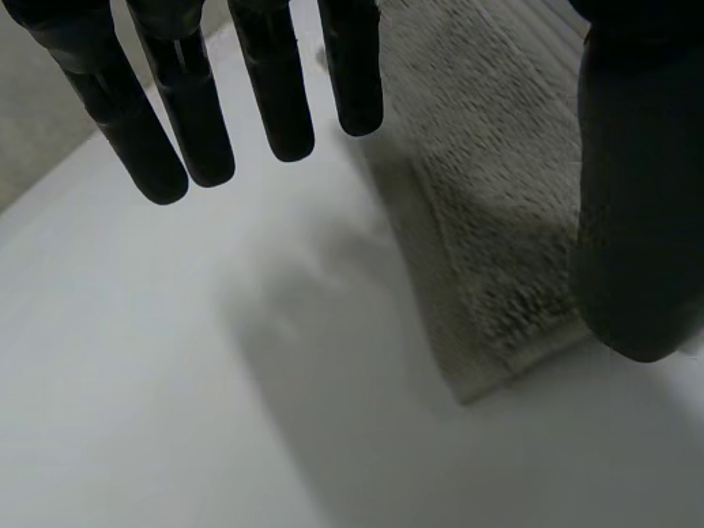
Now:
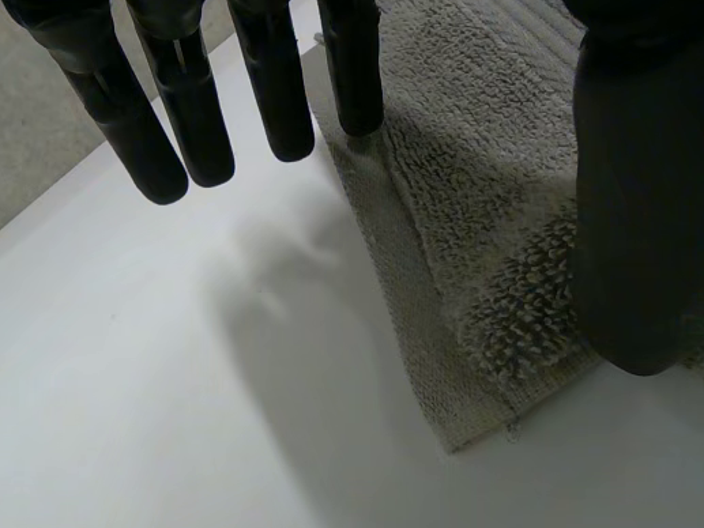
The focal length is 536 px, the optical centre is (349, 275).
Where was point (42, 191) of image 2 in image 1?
[62, 159]
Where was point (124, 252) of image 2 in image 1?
[157, 224]
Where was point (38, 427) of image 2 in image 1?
[88, 381]
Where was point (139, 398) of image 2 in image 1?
[183, 356]
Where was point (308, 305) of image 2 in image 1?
[337, 279]
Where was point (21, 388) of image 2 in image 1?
[66, 346]
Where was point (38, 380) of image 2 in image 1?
[82, 339]
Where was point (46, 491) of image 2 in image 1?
[102, 435]
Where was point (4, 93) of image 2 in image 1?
[26, 62]
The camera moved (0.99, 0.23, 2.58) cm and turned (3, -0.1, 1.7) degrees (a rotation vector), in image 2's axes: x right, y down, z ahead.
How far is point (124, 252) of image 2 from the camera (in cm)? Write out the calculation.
In image 1: (157, 224)
Lens distortion: small
Without the rotation = (157, 224) rotated by (-3, 0.1, -1.7) degrees = (158, 258)
Disparity in x = 158 - 124 = 34 px
Pixels from centre = 158 - 349 = -191 px
Depth = (focal length * move right - pixels from centre * move ahead) / disparity = (536 * 0.99 - (-191) * 2.58) / 34 = (530.64 - (-492.78)) / 34 = 1023.42 / 34 = 30.1 cm
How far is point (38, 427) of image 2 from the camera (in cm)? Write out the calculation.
In image 1: (88, 381)
Lens distortion: small
Without the rotation = (88, 381) rotated by (-3, 0.1, -1.7) degrees = (90, 418)
Disparity in x = 90 - 38 = 52 px
Pixels from centre = 90 - 349 = -259 px
Depth = (focal length * move right - pixels from centre * move ahead) / disparity = (536 * 0.99 - (-259) * 2.58) / 52 = (530.64 - (-668.22)) / 52 = 1198.86 / 52 = 23.1 cm
